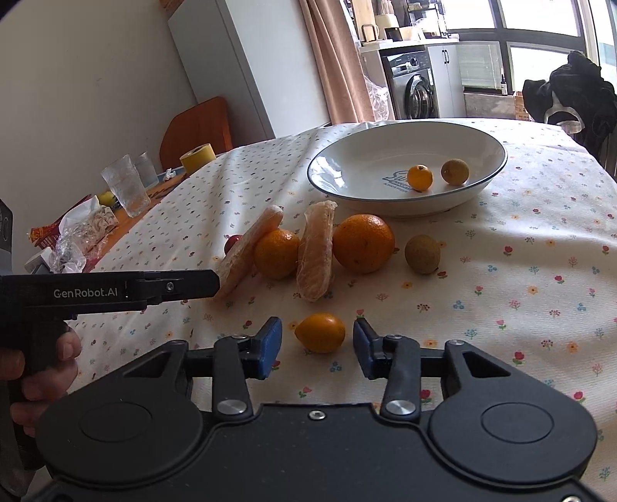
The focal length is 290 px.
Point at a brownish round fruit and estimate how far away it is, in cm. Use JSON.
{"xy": [423, 253], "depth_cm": 18.1}
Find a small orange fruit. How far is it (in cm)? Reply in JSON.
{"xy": [363, 241], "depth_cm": 18.5}
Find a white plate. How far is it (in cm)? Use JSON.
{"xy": [363, 170], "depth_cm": 32.3}
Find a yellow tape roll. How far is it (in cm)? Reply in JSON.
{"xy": [200, 155], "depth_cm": 57.6}
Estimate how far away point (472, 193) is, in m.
0.20
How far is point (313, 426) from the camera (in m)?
0.05
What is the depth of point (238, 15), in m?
0.76
